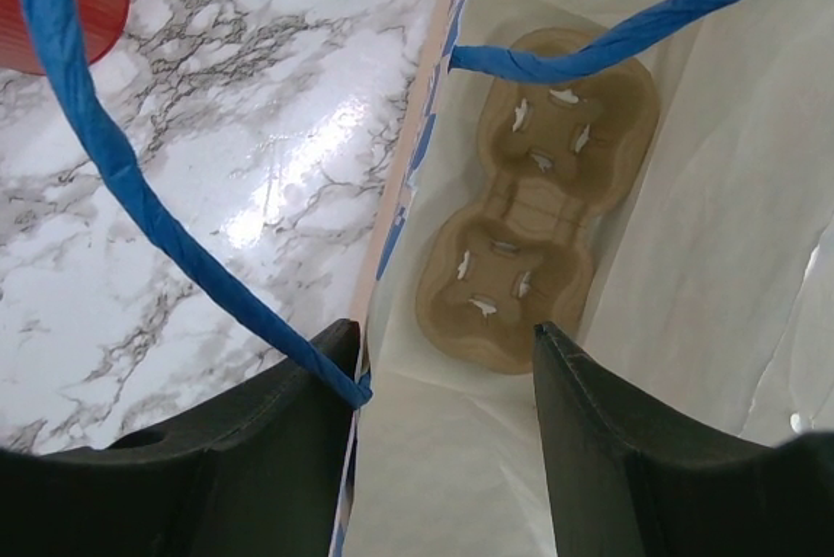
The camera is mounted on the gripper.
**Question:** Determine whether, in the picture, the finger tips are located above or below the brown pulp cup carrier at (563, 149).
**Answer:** below

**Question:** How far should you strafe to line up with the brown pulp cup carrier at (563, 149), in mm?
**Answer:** right 69 millimeters

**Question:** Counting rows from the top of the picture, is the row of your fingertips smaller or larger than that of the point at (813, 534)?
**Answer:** smaller

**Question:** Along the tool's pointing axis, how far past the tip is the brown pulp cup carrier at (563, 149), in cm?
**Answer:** 21.7 centimeters

